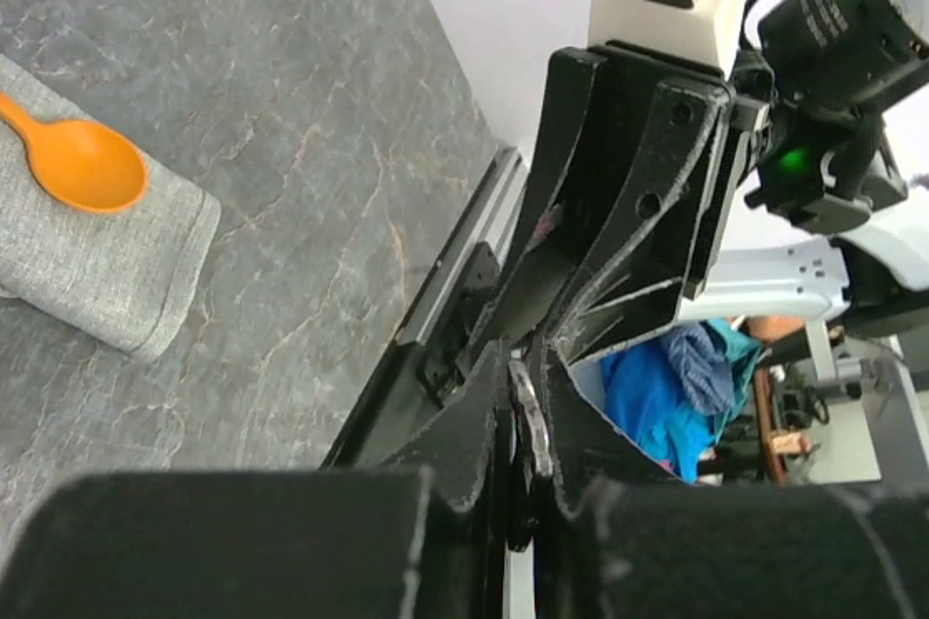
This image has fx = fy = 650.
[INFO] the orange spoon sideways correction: 19.2 cm to the left
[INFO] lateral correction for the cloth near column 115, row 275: Left
